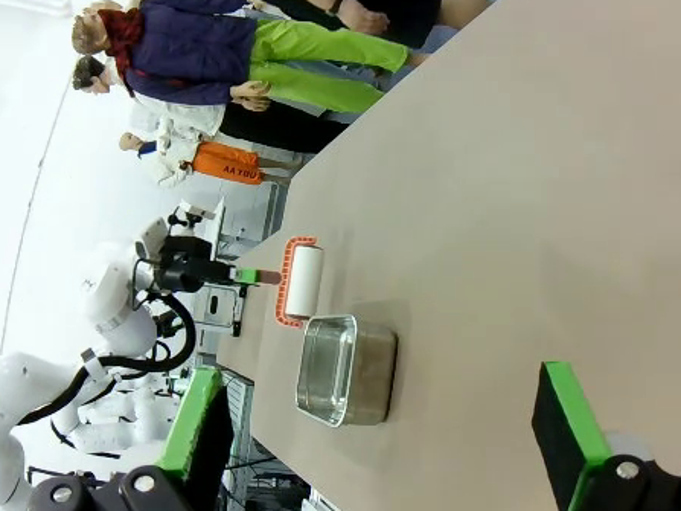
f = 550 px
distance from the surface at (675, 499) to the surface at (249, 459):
85.3 inches.
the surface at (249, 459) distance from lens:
81.5 inches.
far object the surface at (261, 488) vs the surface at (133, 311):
The surface at (261, 488).
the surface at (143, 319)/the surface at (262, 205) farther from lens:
The surface at (262, 205).
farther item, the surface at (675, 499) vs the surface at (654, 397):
The surface at (654, 397).
